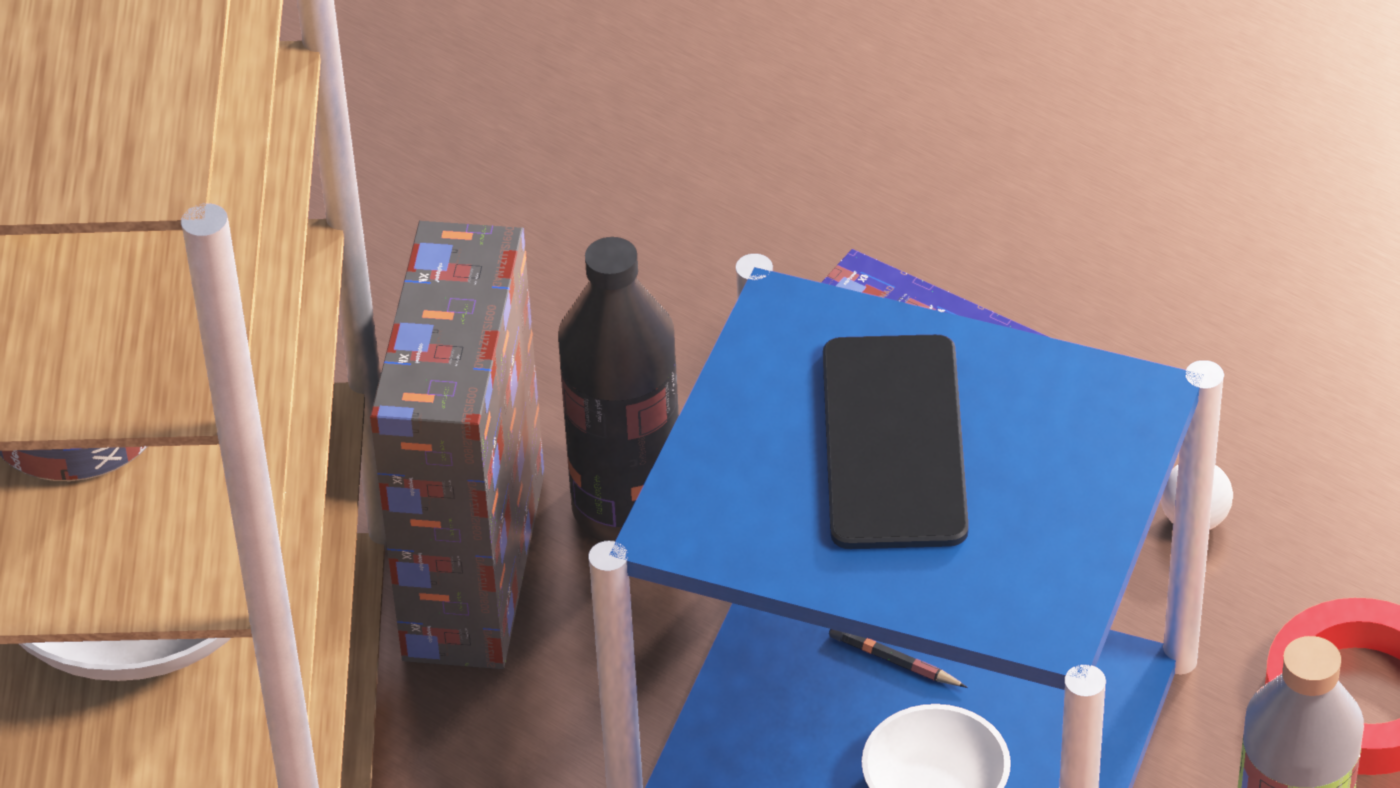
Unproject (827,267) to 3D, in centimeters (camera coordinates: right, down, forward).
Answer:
(8.1, -8.1, 259.5)

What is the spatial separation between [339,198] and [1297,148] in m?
0.73

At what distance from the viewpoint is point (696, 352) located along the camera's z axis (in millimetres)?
2546

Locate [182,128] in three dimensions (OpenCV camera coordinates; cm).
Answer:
(-21.9, -11.3, 172.3)

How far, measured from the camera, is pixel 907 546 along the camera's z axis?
2107 millimetres

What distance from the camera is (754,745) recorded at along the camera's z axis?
7.595ft

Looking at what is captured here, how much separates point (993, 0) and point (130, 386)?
1097 mm

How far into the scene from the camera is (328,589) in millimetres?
2239

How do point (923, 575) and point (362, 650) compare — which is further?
point (362, 650)

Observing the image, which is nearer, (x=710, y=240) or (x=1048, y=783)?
(x=1048, y=783)

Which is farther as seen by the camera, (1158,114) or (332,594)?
(1158,114)

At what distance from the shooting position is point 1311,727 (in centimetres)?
214.8

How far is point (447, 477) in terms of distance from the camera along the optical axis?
2.26 metres

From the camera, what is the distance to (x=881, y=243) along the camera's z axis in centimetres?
260.8

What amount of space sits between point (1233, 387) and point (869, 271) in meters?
0.24

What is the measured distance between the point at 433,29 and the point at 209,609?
0.94 meters

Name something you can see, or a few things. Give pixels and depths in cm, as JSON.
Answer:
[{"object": "pencil", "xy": [896, 657], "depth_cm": 234.7}]

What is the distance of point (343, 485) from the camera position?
7.520 feet
